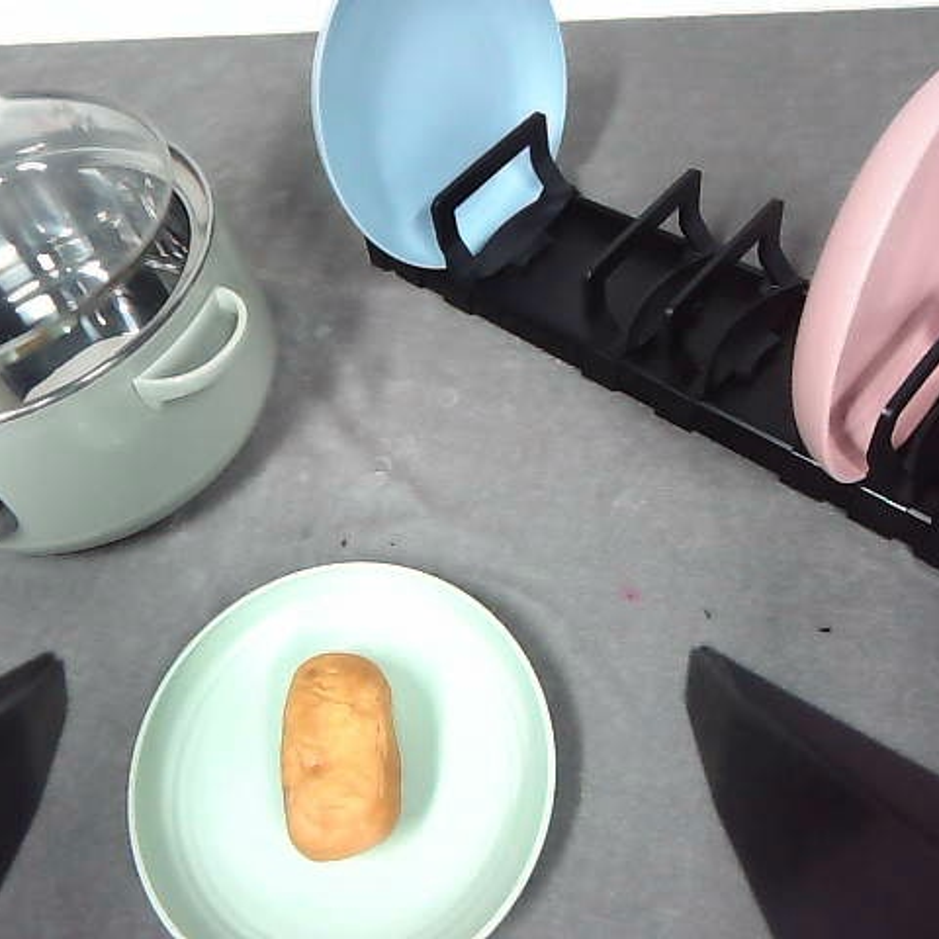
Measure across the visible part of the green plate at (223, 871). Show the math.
Actual size ≈ 19.8 cm
Edges: (134, 751), (552, 751)
Size in pixels = 552 - 134 = 418 px
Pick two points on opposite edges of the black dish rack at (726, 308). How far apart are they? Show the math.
Actual size ≈ 13.1 cm
Edges: (658, 413), (773, 199)
Size in pixels = √((773 - 658)² + (413 - 199)²) = 243 px
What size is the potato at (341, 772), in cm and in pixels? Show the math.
Actual size ≈ 8.7 cm
Edges: (341, 654), (341, 857)
Size in pixels = 857 - 654 = 203 px
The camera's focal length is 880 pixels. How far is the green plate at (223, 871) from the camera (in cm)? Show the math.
Distance from the camera = focal length × actual size / size in pixels = 880 × 19.8 / 418 = 41.7 cm
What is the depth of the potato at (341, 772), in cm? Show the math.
Distance from the camera = focal length × actual size / size in pixels = 880 × 8.7 / 203 = 37.7 cm
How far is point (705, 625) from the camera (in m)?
0.437
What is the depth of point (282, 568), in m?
0.502
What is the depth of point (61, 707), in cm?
10.6
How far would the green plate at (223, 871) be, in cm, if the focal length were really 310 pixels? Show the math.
Distance from the camera = focal length × actual size / size in pixels = 310 × 19.8 / 418 = 14.7 cm
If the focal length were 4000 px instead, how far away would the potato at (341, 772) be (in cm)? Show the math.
Distance from the camera = focal length × actual size / size in pixels = 4000 × 8.7 / 203 = 171.4 cm
